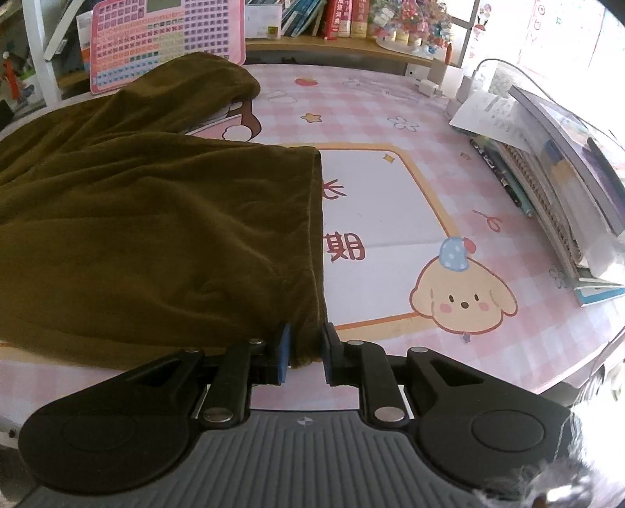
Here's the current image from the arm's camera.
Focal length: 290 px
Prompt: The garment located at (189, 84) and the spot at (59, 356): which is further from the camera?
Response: The garment located at (189, 84).

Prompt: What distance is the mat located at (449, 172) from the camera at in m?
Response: About 0.285 meters.

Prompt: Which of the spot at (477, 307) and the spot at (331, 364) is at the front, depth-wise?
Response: The spot at (331, 364).

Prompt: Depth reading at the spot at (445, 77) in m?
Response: About 0.405 meters.

